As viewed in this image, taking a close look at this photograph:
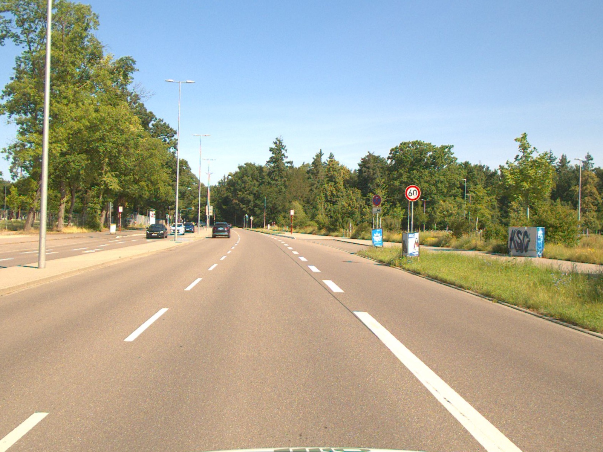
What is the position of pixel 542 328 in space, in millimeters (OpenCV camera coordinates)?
(3877, 1578, 9893)

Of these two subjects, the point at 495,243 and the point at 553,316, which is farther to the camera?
the point at 495,243

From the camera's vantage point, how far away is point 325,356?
7188 mm

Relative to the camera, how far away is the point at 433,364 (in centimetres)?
693

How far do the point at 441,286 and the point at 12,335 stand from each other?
435 inches

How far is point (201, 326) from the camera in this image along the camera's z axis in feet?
29.6

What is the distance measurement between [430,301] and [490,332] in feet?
11.4

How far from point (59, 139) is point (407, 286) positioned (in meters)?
47.0

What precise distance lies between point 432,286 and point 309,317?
6966 mm

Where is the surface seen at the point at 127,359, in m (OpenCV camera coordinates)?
(-1.94, 1.42, 6.75)

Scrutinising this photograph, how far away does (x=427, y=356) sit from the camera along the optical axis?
7.38 meters

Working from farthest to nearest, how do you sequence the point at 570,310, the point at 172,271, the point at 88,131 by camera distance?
the point at 88,131
the point at 172,271
the point at 570,310

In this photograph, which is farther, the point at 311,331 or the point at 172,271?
the point at 172,271

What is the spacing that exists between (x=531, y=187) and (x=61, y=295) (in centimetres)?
2815

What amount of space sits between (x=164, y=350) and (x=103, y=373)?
1175mm

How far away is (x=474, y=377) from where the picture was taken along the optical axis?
6409 mm

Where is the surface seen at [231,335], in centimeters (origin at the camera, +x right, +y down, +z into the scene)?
(-97, 144, 838)

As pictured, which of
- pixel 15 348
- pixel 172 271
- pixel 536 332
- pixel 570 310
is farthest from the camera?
pixel 172 271

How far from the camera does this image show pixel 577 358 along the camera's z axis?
302 inches

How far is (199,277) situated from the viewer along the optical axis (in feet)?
55.9

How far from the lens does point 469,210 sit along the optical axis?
42.0m

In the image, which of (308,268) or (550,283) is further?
(308,268)

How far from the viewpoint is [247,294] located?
43.3ft
